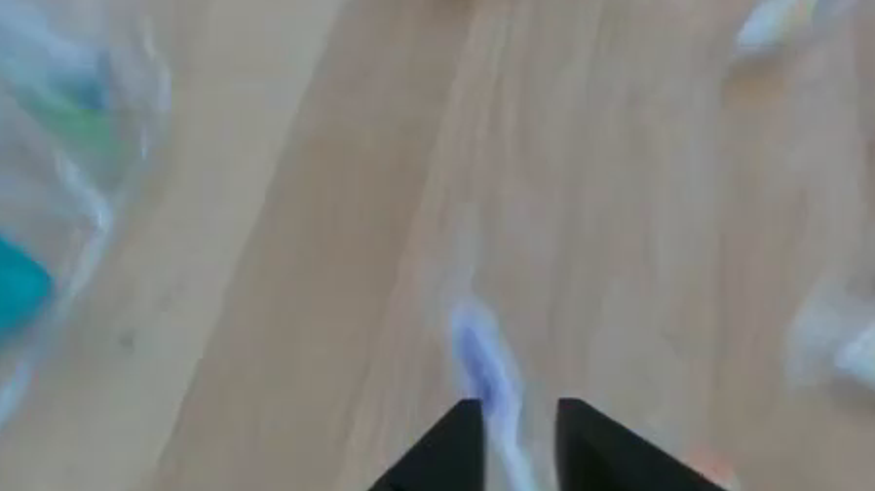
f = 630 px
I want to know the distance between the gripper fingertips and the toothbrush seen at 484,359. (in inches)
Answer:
~2.5 in.
